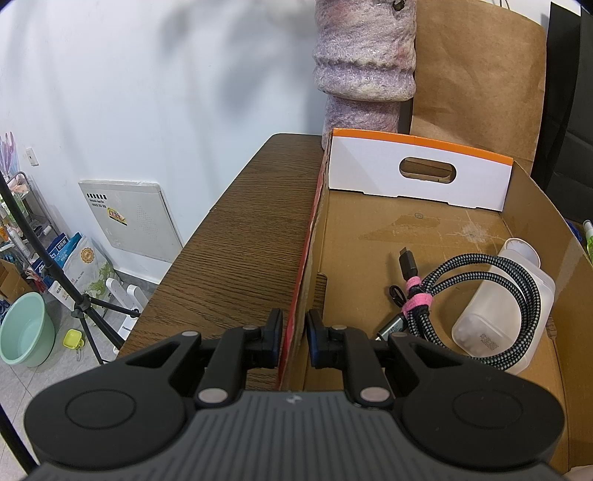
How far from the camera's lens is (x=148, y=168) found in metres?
0.616

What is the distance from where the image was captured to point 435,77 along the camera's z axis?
0.282m

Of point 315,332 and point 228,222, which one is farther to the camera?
point 228,222

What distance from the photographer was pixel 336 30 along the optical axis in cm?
23.0

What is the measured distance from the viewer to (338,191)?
0.303 m

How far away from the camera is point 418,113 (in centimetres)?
32.9

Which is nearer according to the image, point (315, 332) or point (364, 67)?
point (315, 332)

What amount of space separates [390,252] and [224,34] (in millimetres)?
435

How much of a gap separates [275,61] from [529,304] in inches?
18.08

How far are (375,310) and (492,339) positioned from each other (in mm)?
90

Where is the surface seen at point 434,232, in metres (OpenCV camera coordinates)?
(0.138, -0.015, 0.251)

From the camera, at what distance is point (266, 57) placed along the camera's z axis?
37.5cm

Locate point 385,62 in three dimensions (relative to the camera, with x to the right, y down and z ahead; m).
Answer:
(0.098, -0.200, 0.239)

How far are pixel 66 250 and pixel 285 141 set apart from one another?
112.2 cm

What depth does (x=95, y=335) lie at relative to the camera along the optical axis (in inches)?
38.06

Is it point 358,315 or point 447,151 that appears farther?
point 447,151

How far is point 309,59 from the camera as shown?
1.189 ft

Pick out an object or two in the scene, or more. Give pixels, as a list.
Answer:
- braided cable [530, 303]
- cardboard box [306, 266]
